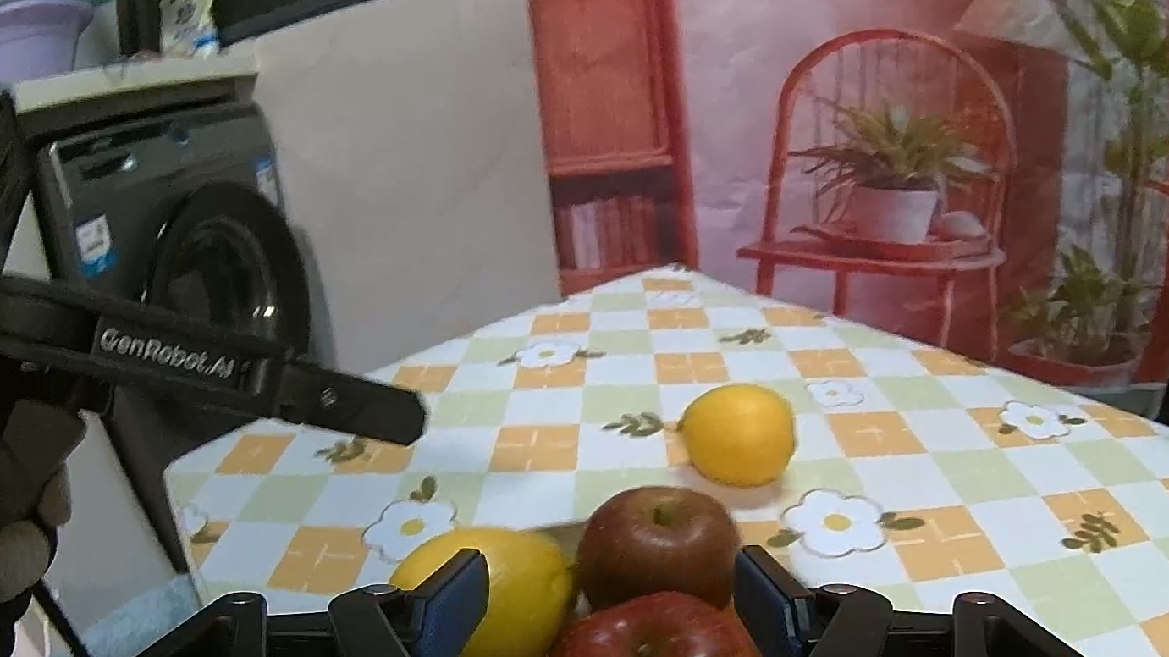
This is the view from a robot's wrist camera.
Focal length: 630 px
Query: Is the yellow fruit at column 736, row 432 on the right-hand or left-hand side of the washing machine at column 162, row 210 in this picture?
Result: Right.
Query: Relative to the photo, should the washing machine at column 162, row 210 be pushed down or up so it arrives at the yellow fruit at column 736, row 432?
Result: Down.
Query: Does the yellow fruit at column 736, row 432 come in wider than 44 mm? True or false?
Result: True.
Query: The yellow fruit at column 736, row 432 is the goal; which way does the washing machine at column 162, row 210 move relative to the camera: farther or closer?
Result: Closer.
